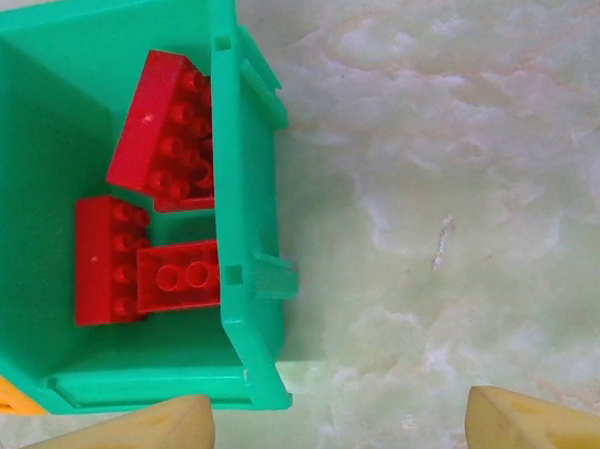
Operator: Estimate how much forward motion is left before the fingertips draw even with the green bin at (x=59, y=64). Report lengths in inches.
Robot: About 6.1 in, forward only.
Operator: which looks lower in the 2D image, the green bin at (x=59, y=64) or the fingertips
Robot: In the 2D image, the fingertips appear lower than the green bin at (x=59, y=64).
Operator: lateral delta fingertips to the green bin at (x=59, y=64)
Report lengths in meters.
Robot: Just about 0.135 m to the left.
